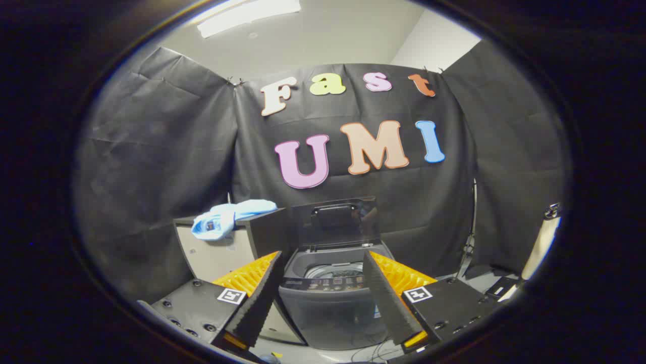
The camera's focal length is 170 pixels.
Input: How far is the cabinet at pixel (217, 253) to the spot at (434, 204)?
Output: 1010 mm
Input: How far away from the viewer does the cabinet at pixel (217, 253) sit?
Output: 393 mm
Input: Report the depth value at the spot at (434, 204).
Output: 771 mm
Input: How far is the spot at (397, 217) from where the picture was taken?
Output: 794 mm
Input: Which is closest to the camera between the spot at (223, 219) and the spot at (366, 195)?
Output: the spot at (223, 219)
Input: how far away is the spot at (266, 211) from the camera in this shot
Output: 520 mm
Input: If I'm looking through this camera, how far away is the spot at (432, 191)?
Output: 772 mm
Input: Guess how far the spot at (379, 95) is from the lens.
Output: 788 mm
